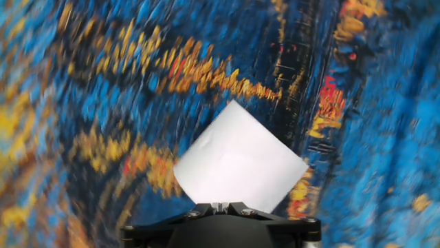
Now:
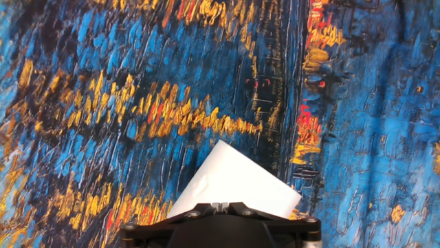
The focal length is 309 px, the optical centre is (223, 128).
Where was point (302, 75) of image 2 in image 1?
[332, 44]
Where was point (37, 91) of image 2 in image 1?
[73, 34]
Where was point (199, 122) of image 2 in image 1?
[218, 82]
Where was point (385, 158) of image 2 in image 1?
[413, 142]
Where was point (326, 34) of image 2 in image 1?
[364, 3]
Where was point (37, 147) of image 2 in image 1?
[68, 88]
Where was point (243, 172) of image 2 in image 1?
[247, 130]
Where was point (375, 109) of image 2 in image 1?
[408, 89]
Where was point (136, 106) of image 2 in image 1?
[160, 59]
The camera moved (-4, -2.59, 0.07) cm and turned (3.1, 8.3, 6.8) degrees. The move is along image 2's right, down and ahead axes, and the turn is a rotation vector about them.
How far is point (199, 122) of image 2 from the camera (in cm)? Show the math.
In image 1: (218, 82)
Lens distortion: small
Without the rotation = (218, 82) rotated by (-3.1, -8.3, -6.8) degrees = (169, 102)
Parallax in x = 169 - 199 = -30 px
Pixels from centre = 169 - 223 = -54 px
Depth = (focal length * move right - pixels from centre * move ahead) / parallax = (309 * (-4) - (-54) * 0.07) / (-30) = (-1236 - (-3.78)) / (-30) = -1232.22 / (-30) = 41.1 cm
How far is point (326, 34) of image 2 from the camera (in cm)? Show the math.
In image 1: (364, 3)
Lens distortion: small
Without the rotation = (364, 3) rotated by (-3.1, -8.3, -6.8) degrees = (297, 16)
Parallax in x = 297 - 326 = -29 px
Pixels from centre = 297 - 223 = 74 px
Depth = (focal length * move right - pixels from centre * move ahead) / parallax = (309 * (-4) - 74 * 0.07) / (-29) = (-1236 - 5.18) / (-29) = -1241.18 / (-29) = 42.8 cm
